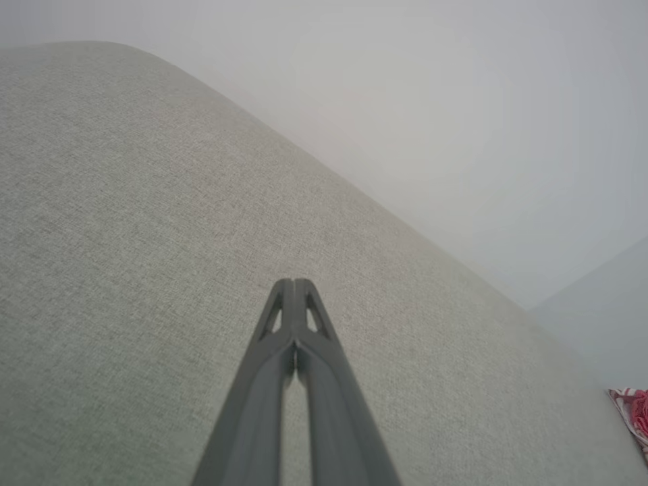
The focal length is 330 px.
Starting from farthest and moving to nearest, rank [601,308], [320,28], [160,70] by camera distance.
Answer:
[601,308] > [320,28] > [160,70]

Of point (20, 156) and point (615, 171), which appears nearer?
point (20, 156)

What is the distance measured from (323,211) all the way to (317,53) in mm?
393

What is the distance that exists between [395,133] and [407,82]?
0.294 ft

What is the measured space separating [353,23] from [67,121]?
0.50 meters

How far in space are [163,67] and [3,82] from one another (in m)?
0.21

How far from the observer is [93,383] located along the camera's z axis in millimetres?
143

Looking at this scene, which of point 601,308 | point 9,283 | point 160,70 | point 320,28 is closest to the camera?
point 9,283

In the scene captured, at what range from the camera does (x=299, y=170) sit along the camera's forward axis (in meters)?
0.40

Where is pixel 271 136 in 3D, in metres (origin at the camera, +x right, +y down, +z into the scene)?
(-0.069, -0.139, 0.435)

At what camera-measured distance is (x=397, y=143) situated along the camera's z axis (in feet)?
2.19

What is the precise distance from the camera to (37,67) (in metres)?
0.28

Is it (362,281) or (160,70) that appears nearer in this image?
(362,281)

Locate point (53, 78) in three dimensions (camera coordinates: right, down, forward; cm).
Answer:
(-23.8, -14.6, 27.2)

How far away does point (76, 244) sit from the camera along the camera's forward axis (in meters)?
0.18

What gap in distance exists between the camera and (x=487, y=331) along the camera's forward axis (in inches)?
15.13

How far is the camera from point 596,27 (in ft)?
1.76

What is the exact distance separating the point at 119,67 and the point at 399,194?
54.3 cm

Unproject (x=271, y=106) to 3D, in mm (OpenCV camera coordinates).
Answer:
(-103, -269, 654)

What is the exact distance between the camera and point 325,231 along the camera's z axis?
32.6cm

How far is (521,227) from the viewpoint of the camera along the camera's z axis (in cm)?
73.5

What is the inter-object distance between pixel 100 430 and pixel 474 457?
250 mm
